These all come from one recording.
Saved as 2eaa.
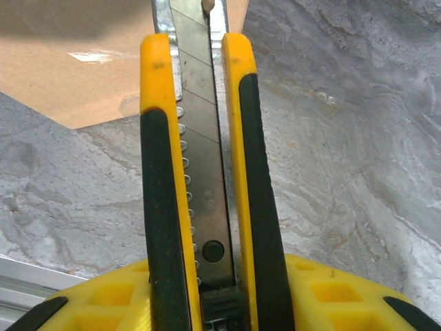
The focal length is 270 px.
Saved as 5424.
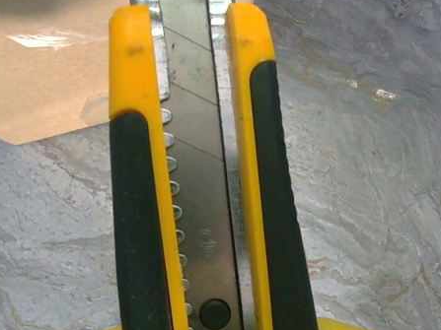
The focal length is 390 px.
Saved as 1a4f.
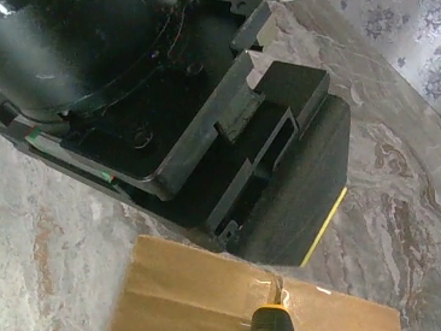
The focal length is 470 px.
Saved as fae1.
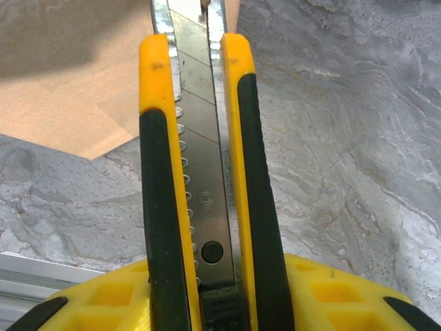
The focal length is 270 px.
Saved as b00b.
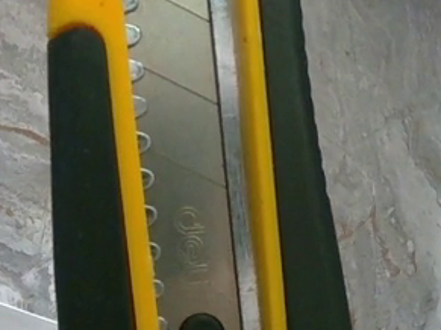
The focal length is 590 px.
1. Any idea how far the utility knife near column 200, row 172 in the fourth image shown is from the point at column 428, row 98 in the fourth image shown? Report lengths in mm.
271
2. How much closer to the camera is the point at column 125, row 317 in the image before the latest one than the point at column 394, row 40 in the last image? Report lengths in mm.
220
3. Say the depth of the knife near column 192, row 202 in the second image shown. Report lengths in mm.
78
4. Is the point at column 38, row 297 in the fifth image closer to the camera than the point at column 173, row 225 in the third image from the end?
No.
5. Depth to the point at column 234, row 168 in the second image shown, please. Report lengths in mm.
79
